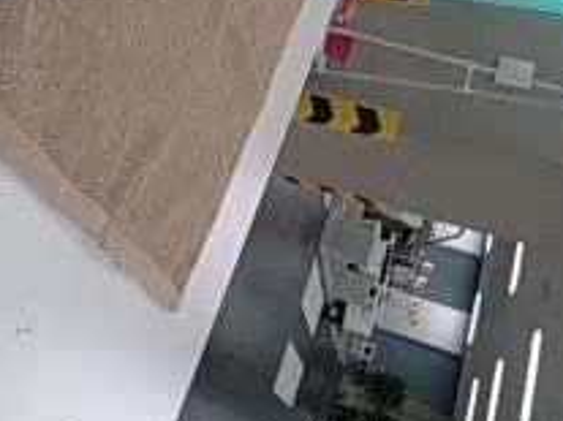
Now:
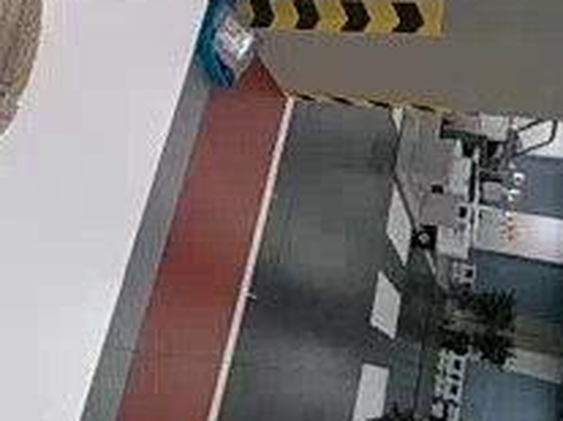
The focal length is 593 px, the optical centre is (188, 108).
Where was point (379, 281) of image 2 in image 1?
[287, 349]
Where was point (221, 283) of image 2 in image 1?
hidden
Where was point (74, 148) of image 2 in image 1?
[193, 277]
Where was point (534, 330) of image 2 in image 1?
[419, 414]
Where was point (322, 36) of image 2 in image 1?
hidden
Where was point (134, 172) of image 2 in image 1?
[214, 290]
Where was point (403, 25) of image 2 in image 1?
[362, 127]
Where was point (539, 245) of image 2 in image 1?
[437, 333]
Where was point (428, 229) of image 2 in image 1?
[338, 304]
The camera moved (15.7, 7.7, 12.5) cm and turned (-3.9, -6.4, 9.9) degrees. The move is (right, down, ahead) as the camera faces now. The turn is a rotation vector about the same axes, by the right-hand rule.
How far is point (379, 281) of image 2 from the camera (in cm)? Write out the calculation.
Same point in image 1: (287, 349)
Lens distortion: small
Corrected for the turn = (287, 349) rotated by (3.9, 6.4, -9.9) degrees = (390, 283)
Shift in x = 390 − 379 = 11 px
Pixels from centre = 390 − 188 = 202 px
Depth = (focal length × move right − pixels from centre × move ahead) ÷ shift = (593 × 15.7 − 202 × 12.5) ÷ 11 = (9310.1 − 2525) ÷ 11 = 6785.1 ÷ 11 = 616.8 cm
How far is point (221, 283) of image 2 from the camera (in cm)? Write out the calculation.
Same point in image 1: hidden, so can't triangulate
Depth ≈ 270.9 cm
